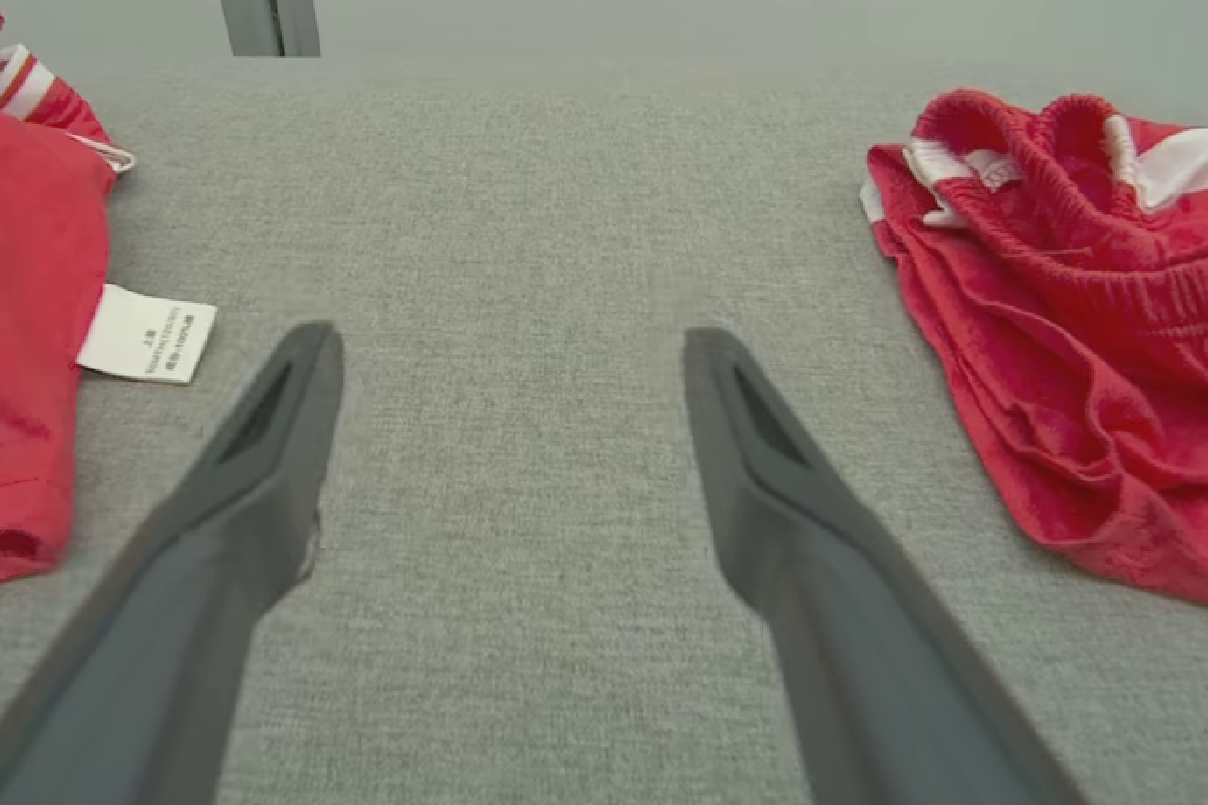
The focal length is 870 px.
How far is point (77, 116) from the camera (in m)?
0.321
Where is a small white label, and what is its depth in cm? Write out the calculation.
Pixel: (144, 331)
Opposite edges: (89, 325), (202, 348)
Span in pixels = √((202 − 89)² + (348 − 325)²) = 115 px
True span ≈ 3.1 cm
Distance = focal length × true span ÷ span in pixels = 870 × 3.1 ÷ 115 = 23.5 cm
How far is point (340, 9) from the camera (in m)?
0.715
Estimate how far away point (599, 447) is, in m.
0.215
